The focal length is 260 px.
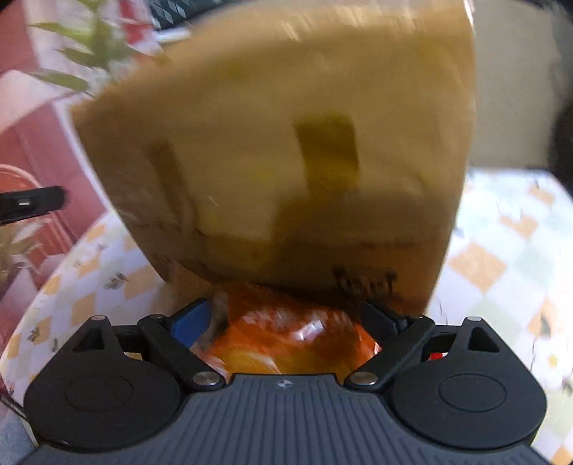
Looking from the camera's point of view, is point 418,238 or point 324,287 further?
point 324,287

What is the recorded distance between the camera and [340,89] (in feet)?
0.322

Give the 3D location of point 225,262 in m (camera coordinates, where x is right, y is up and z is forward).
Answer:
(-0.048, -0.021, 0.213)

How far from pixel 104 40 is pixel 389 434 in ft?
2.686

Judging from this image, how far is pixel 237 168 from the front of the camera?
14.5 cm

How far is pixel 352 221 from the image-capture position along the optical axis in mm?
143

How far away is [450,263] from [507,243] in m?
0.088

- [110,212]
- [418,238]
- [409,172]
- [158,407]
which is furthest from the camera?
[110,212]

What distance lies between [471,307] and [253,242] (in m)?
0.198

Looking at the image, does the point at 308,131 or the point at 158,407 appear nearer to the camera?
the point at 158,407

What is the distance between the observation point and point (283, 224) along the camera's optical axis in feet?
0.516

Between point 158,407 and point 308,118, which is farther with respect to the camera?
point 308,118

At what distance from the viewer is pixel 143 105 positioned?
13.1cm

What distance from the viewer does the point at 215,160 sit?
5.75 inches

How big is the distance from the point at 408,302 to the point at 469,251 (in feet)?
0.394

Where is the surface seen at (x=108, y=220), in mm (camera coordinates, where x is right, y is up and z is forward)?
(-378, 36, 485)

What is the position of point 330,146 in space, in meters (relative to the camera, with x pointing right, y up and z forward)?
(0.021, 0.042, 0.119)

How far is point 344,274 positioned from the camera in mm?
182

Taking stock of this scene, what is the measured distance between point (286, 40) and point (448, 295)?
23.3cm

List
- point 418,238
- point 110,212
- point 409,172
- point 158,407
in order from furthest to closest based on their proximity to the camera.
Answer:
point 110,212
point 418,238
point 409,172
point 158,407

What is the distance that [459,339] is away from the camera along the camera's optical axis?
6.7 centimetres

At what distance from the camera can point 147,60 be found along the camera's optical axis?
0.113 m

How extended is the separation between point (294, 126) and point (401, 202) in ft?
0.214
